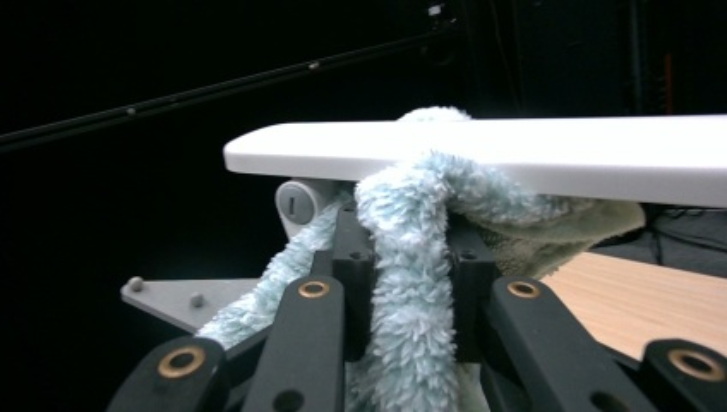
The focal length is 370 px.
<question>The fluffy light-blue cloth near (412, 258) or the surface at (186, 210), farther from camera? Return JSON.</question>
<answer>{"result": "surface at (186, 210)"}</answer>
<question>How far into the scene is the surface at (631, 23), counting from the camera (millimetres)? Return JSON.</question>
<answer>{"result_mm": 1832}</answer>
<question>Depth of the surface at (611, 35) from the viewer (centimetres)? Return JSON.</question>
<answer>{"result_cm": 146.0}</answer>
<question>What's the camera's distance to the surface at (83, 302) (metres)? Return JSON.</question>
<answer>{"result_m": 0.981}</answer>
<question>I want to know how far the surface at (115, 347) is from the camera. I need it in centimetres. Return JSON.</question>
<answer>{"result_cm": 102.9}</answer>
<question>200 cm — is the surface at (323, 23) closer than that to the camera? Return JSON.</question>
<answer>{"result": true}</answer>
